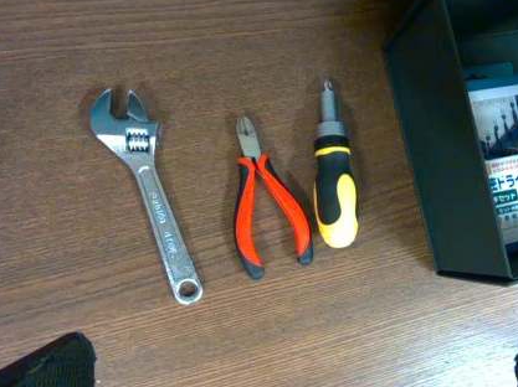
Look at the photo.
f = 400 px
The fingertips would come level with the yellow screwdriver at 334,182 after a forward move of 18.0 cm.
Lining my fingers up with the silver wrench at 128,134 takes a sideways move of 12.0 cm left.
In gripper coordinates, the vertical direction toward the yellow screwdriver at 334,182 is down.
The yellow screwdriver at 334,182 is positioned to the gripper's right.
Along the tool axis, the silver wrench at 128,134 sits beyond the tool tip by 18.4 cm.
